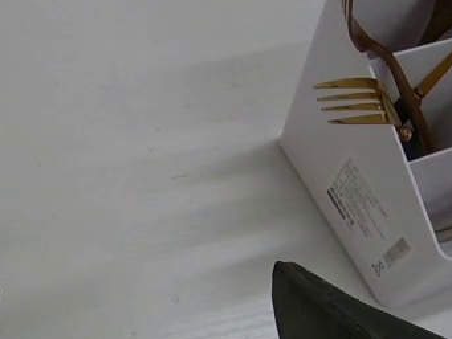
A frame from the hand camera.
Checking: how far is the box near <359, 196> from my camera right now? Tell me briefly.
=> 29.7 cm or so.
Please say if the box near <359, 196> is on the left or right of the tool. Tell me briefly.
=> Right, as far as I can tell.
